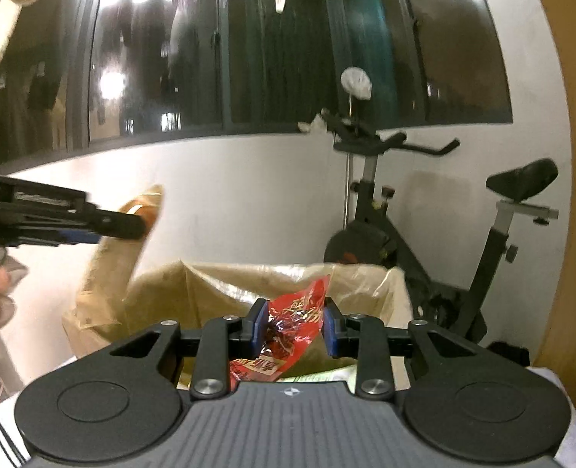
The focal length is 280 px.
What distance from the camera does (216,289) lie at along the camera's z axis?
33.9 centimetres

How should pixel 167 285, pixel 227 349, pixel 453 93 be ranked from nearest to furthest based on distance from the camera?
pixel 227 349
pixel 167 285
pixel 453 93

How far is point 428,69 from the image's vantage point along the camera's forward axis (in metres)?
1.08

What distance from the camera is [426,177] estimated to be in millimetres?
1121

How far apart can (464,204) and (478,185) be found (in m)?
0.10

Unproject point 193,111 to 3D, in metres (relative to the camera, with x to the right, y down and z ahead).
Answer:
(-0.453, -0.588, 1.232)

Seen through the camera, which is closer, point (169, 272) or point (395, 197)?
point (169, 272)

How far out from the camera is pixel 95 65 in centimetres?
94.7

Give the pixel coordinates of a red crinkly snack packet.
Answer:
(290,332)

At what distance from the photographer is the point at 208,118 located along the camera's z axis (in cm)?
127.1

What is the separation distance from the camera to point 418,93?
46.22 inches

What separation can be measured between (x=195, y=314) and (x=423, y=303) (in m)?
0.67

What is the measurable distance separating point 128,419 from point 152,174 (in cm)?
117.5

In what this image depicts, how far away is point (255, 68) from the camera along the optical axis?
132.2cm

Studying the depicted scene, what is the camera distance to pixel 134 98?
3.562ft

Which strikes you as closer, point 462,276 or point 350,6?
point 462,276

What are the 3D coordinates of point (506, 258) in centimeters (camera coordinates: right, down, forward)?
(64.4, 7.1, 65.8)

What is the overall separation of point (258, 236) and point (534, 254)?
1176 millimetres
